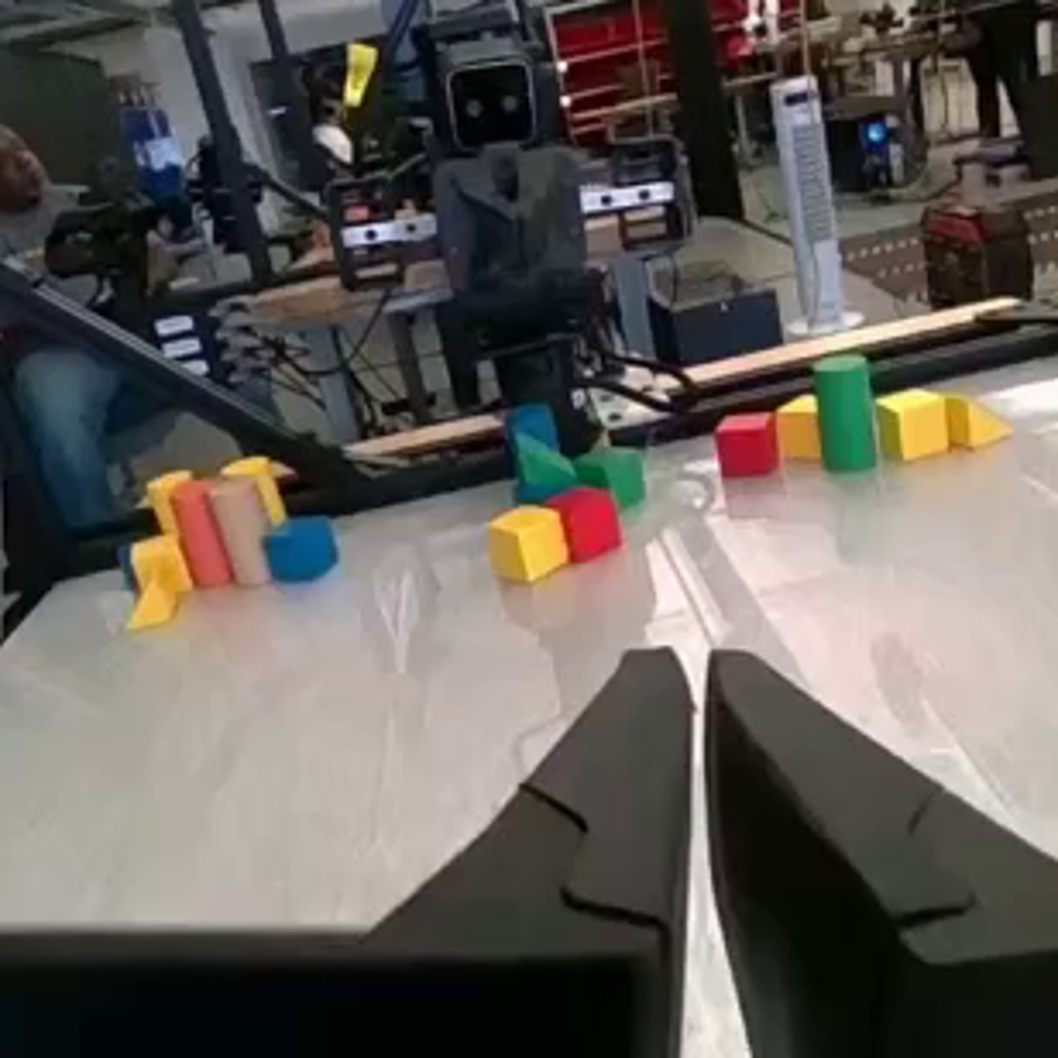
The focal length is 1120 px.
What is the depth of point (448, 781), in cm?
43.0
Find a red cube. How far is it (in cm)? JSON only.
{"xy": [747, 434], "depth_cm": 66.4}
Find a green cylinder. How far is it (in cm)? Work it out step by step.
Position in the image: (843, 372)
Edges: (840, 355), (852, 468)
Size in pixels = √((852 − 840)² + (468 − 355)²) = 114 px
Actual size ≈ 6.5 cm
Distance = focal length × actual size / size in pixels = 1120 × 6.5 / 114 = 63.9 cm
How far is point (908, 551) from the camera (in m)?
0.53
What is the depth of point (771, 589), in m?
0.53
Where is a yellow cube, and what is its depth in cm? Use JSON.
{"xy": [523, 534], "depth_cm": 58.7}
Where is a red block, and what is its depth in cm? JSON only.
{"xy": [585, 506], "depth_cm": 60.7}
